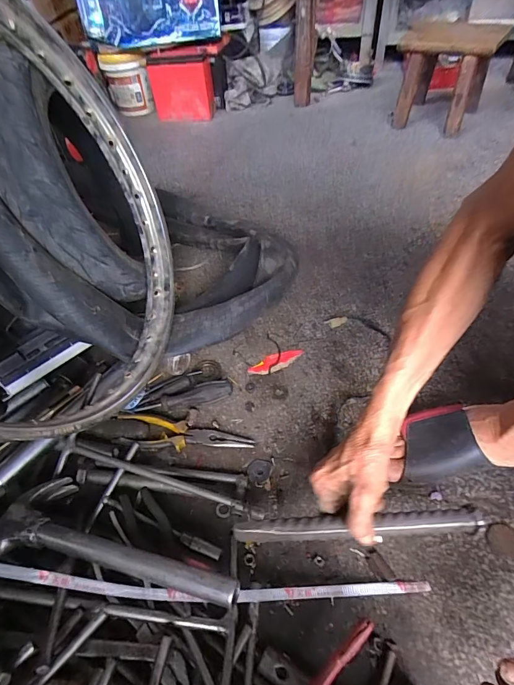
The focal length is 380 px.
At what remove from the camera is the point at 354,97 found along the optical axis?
149.2cm

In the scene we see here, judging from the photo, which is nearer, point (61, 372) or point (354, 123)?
point (61, 372)

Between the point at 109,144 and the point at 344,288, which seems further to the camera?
the point at 344,288

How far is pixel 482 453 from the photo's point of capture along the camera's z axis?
414 mm

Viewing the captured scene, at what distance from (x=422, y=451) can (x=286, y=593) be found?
0.223m

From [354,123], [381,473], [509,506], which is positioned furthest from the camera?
[354,123]

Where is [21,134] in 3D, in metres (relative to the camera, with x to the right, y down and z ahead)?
(-0.278, -0.240, 0.458)

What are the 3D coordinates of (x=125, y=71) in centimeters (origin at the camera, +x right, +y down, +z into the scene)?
(-45.7, -92.1, 138.6)

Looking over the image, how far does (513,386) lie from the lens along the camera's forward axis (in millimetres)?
572

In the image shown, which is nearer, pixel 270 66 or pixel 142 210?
pixel 142 210

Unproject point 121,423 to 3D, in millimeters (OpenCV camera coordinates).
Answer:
(-192, 117, 516)

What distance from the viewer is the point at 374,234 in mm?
859

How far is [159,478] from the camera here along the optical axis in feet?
1.471

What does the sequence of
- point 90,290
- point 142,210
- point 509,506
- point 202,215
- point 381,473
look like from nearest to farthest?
point 381,473 → point 509,506 → point 90,290 → point 142,210 → point 202,215

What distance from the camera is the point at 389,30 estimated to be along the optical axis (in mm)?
1575

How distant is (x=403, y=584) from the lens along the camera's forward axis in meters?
0.386

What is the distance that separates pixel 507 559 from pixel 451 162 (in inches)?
40.52

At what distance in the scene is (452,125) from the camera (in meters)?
1.161

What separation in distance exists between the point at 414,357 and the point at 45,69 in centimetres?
56.8

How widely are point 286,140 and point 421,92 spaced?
519mm

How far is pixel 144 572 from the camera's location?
0.341m

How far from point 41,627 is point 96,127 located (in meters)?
0.623

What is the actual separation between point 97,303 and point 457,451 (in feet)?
1.618
